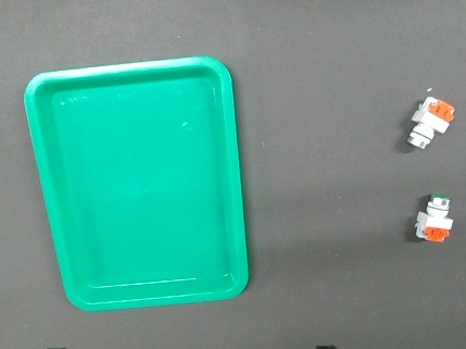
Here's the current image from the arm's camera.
Query: Camera stays still; the orange block near (442, 110) moves. Right or left to be horizontally centred?
Result: left
Query: What is the camera-frame offset (left/right, up/down, forward/back) of the green tray near (136, 151) relative to the orange block near (442, 110)? (in metres) A rough figure will do. Use signs: + is right and up and forward.
Result: -0.40, -0.05, 0.04
Query: Is the green tray near (136, 151) more than 0.1 metres in width?
Result: Yes.
